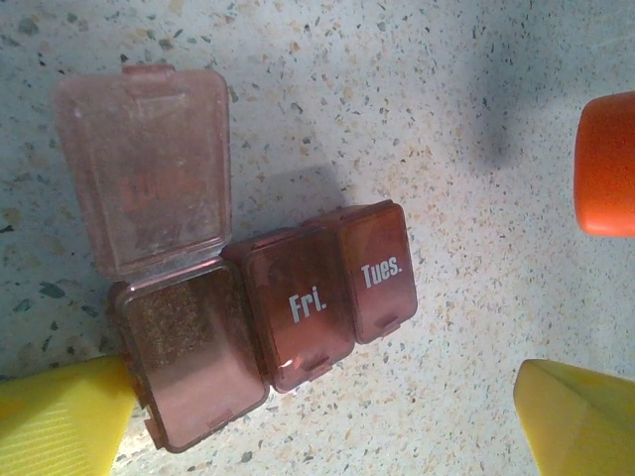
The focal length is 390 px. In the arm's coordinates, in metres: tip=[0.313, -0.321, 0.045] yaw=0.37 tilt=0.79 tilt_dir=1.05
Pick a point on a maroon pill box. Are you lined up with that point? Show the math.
Maroon pill box: at (298, 307)
Going straight down, the gripper lands at: (299, 367)
Gap right in the picture ≈ -0.001 m
Gap up in the picture ≈ 0.017 m
Picture right, in the arm's axes = (cos(yaw), sin(yaw)) = (cos(0.37), sin(0.37)) = (0.932, 0.362)
Picture up, in the arm's axes = (-sin(yaw), cos(yaw)) = (-0.362, 0.932)
Move = gap right * picture right + gap up * picture up = -0.001 * (0.932, 0.362) + 0.017 * (-0.362, 0.932) = (-0.007, 0.015) m
New position = tip + move = (0.313, -0.321) + (-0.007, 0.015) = (0.306, -0.306) m
Distance to move = sqrt((-0.007)^2 + 0.015^2) = 0.017 m
Lined up (within 0.02 m)? 0.017 < 0.02, so yes
